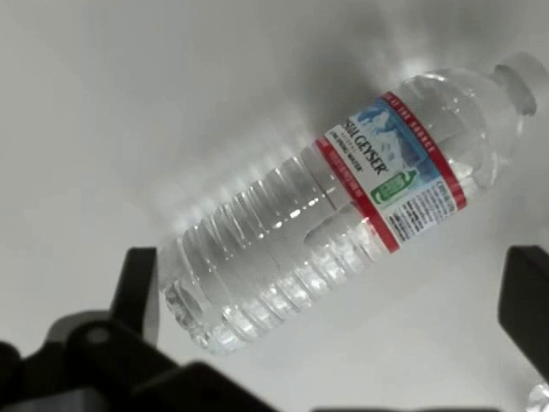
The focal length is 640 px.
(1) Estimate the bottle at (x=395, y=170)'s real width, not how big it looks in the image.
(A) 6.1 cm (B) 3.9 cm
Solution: (A)
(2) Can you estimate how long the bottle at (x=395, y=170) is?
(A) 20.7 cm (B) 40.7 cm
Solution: (A)
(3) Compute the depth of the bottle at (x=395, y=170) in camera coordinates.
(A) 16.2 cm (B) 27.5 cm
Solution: (B)
